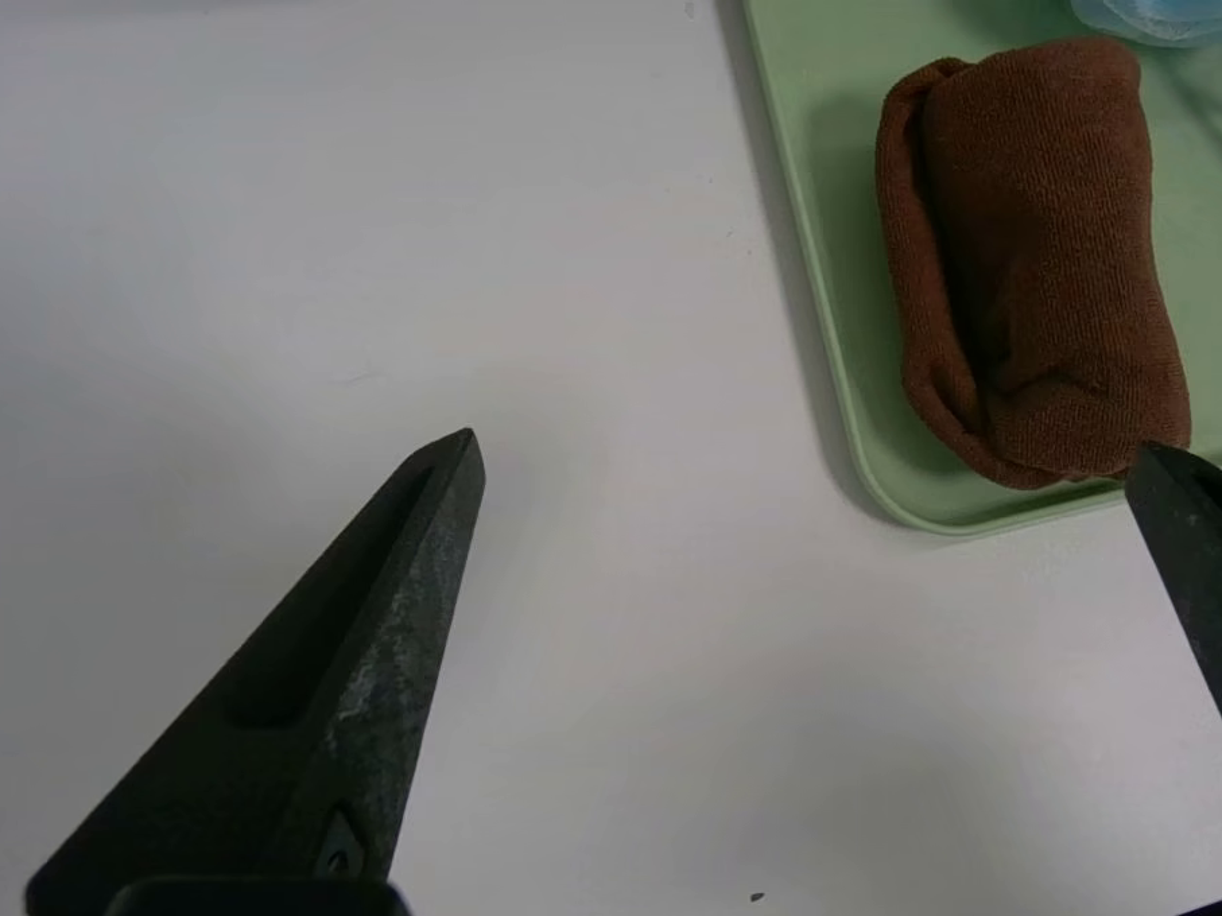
> Looking at this photo's reflection in a mirror, which side of the picture is the brown towel near (1044, 379) on, left or right?
Left
> In the picture, is moving to the brown towel near (1044, 379) from the centre a move away from or towards the right edge?
Towards
